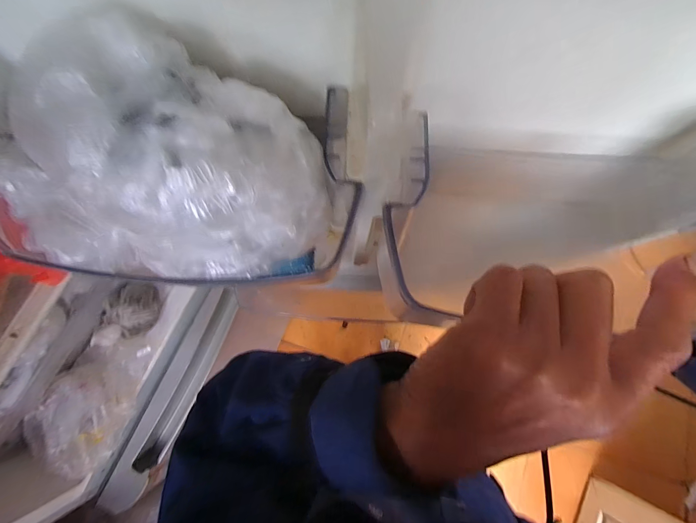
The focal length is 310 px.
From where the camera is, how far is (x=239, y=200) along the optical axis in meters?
0.14

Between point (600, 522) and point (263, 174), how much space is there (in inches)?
66.38

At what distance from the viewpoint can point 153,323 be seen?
60.1 cm

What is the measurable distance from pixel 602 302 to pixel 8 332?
625 millimetres

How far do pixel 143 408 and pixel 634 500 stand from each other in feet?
5.13

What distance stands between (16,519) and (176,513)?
48.7 cm

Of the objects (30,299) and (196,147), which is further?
(30,299)

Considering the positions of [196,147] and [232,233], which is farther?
[232,233]

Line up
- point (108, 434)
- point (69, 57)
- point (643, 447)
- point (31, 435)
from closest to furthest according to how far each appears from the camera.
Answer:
point (69, 57)
point (31, 435)
point (108, 434)
point (643, 447)

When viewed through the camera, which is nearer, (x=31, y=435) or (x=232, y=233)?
(x=232, y=233)

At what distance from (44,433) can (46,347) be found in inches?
6.54

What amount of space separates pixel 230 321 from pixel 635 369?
0.70 meters

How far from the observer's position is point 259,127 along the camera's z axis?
0.477 ft

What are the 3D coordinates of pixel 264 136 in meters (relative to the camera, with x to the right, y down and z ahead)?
(-0.040, -0.060, 0.147)

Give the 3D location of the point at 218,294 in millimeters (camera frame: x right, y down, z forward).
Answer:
(-284, 72, 674)

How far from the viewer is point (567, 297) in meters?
0.14

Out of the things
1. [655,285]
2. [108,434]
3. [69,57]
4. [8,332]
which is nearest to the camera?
[69,57]

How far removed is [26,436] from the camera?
1.606 ft

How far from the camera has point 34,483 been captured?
49.0 cm

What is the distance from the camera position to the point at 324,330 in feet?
4.21

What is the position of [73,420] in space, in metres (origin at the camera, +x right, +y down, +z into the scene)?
(-0.459, 0.266, 0.516)

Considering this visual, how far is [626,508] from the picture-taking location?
107.9 centimetres

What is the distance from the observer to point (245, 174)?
5.50 inches
